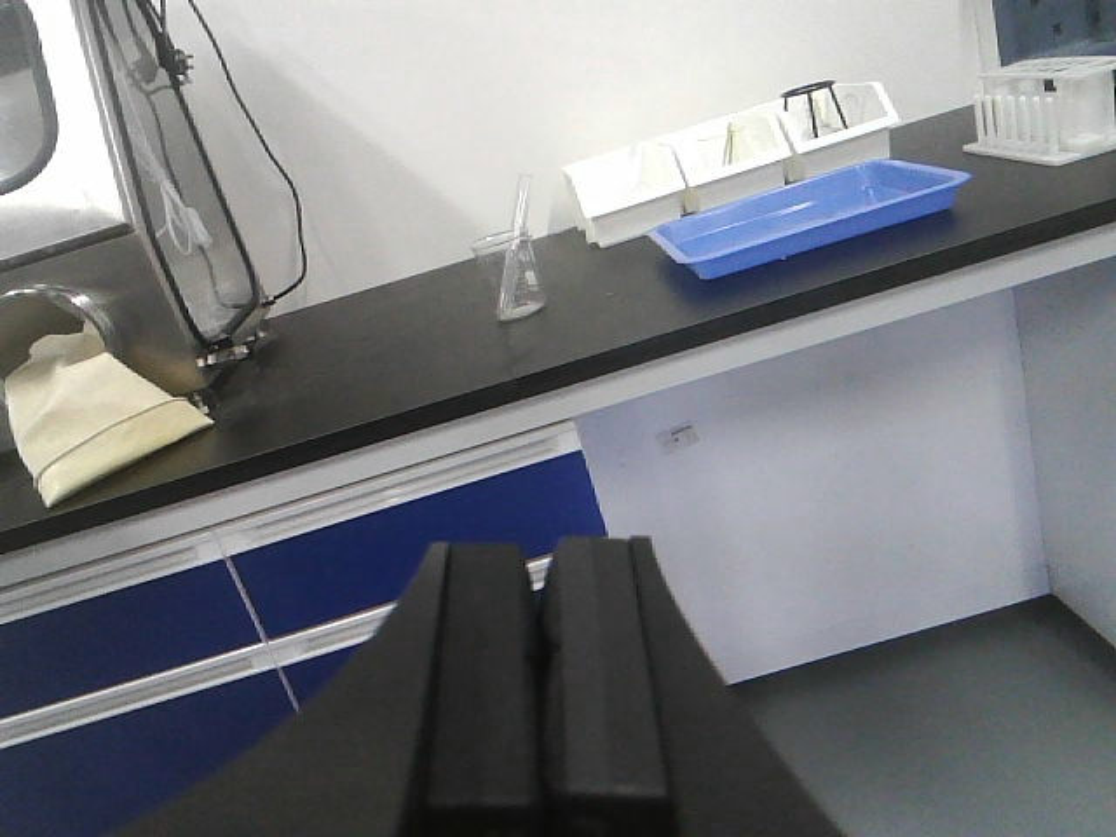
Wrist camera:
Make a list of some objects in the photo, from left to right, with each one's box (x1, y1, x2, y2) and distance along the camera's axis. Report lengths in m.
beige cloth bag: [3, 330, 213, 506]; 0.942 m
metal framed glass panel: [91, 0, 260, 345]; 1.258 m
glass beaker: [473, 230, 546, 321]; 1.041 m
white plastic bin: [563, 141, 685, 248]; 1.463 m
white plastic rack: [563, 82, 900, 248]; 1.463 m
blue plastic tray: [649, 160, 970, 279]; 1.139 m
white plastic bin: [661, 110, 792, 213]; 1.333 m
white plastic bin: [767, 82, 900, 183]; 1.333 m
white plastic bin: [964, 56, 1116, 166]; 0.998 m

